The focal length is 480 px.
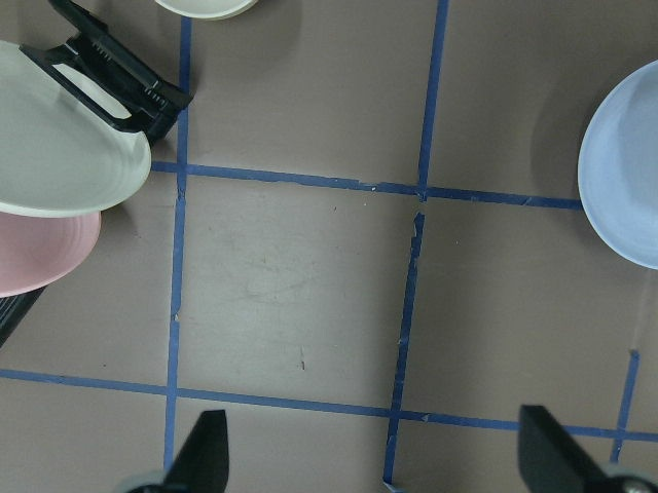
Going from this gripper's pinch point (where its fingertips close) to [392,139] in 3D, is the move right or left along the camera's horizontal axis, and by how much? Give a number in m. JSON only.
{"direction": "right", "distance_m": 0.047}

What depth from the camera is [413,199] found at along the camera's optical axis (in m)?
0.475

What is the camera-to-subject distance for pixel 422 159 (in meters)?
0.469

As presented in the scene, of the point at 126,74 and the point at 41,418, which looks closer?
the point at 126,74

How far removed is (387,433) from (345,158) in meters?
0.297

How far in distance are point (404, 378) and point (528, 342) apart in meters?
0.134

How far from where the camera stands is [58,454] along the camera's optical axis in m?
0.530

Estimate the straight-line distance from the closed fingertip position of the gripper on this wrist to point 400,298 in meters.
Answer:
0.337

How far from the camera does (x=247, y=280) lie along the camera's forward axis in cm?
49.3

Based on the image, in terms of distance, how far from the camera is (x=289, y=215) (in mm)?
481

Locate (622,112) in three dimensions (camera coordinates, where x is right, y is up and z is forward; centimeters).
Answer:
(27.6, 12.9, 45.1)

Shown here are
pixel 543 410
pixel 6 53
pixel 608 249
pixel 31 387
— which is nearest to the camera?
pixel 543 410

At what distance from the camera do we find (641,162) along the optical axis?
46.2 centimetres

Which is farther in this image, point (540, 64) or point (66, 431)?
point (66, 431)

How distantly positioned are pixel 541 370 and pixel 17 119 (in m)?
0.545

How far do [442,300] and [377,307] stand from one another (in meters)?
0.067

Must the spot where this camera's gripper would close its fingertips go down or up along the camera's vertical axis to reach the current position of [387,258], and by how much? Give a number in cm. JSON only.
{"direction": "up", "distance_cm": 4.7}

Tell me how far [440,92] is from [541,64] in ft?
0.322

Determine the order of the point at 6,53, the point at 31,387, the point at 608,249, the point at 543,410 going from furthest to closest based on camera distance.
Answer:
the point at 31,387 → the point at 608,249 → the point at 6,53 → the point at 543,410

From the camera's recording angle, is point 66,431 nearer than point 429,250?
No

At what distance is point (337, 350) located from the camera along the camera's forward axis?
0.503 meters

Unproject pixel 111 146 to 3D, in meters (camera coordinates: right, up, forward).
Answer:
(-0.202, 0.094, 0.437)

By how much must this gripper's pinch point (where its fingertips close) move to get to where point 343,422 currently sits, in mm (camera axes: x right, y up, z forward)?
(1, -131, 355)

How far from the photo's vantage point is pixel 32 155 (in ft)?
1.250

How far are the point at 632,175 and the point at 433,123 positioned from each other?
0.201 meters

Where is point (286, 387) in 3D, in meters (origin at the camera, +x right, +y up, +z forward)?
(-0.049, -0.149, 0.511)

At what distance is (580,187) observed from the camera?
0.450 metres
